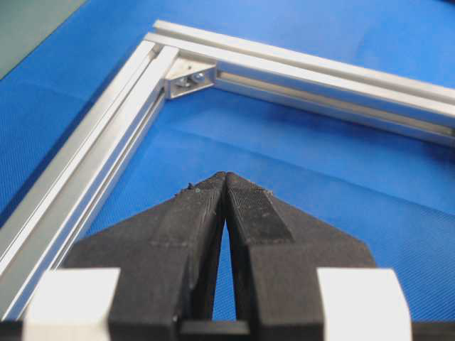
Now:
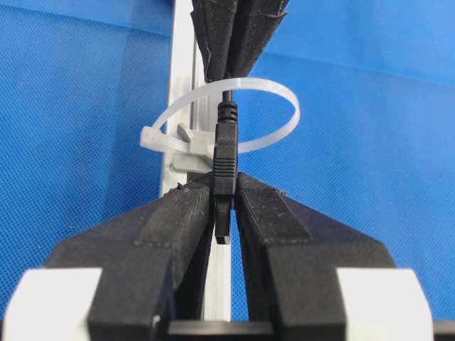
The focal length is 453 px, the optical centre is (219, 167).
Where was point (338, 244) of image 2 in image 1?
on the gripper
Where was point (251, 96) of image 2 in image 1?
out of view
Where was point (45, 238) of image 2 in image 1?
out of view
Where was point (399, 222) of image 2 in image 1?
out of view
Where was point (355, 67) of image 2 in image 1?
out of view
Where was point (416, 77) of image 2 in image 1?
out of view
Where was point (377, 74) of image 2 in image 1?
out of view
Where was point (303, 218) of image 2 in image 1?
on the gripper
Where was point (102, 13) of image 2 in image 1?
[432, 200]
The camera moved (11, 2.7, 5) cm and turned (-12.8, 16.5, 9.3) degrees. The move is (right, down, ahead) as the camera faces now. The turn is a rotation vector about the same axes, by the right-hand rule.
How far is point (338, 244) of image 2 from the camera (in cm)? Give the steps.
Match in image 1: it moves with the camera, so can't triangulate
Depth ≈ 7.5 cm
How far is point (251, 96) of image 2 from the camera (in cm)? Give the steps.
Match in image 1: out of view, so can't triangulate
Depth ≈ 24.6 cm
